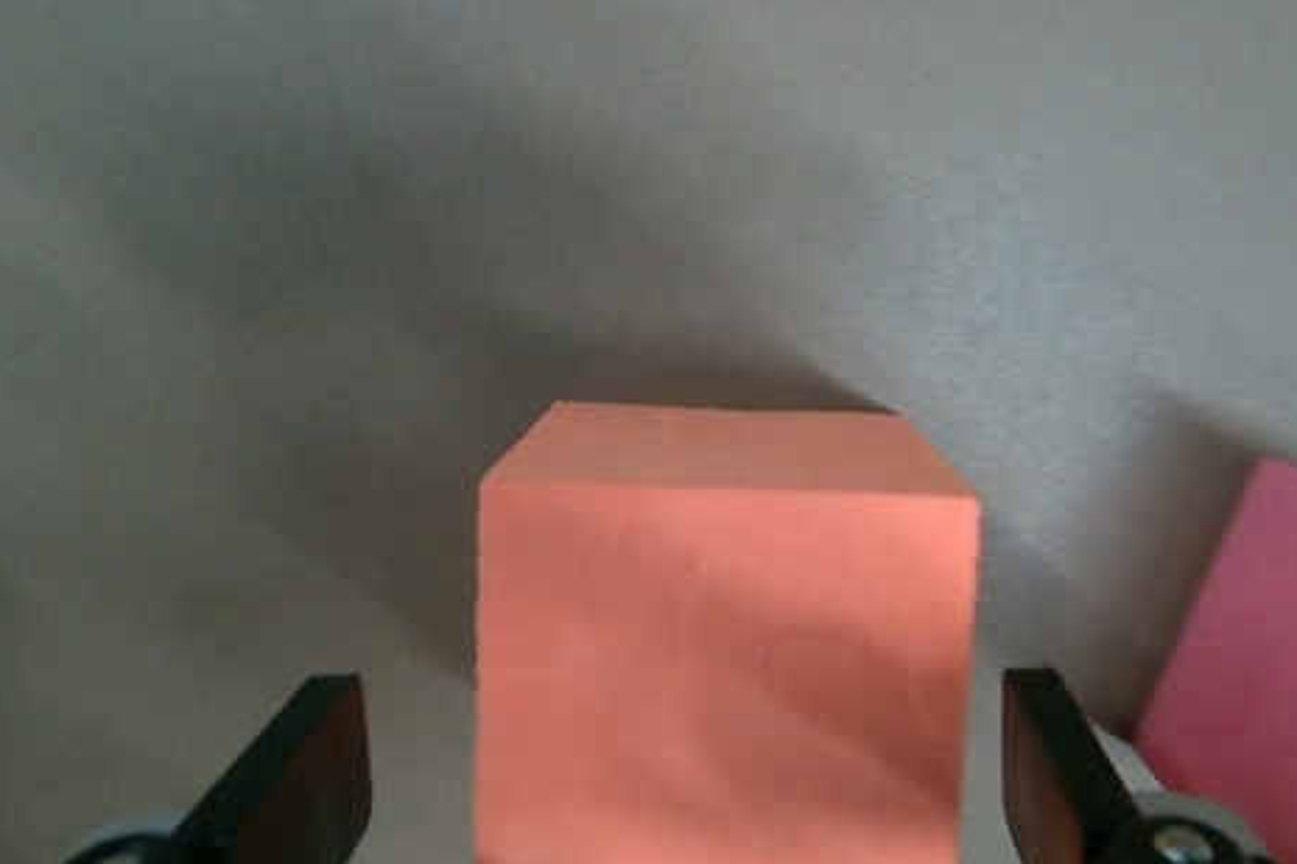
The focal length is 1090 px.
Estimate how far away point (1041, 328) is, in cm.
19.1
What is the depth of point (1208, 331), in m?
0.192
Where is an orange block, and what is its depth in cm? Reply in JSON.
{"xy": [730, 596], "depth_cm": 12.9}
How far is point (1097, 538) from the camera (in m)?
0.194
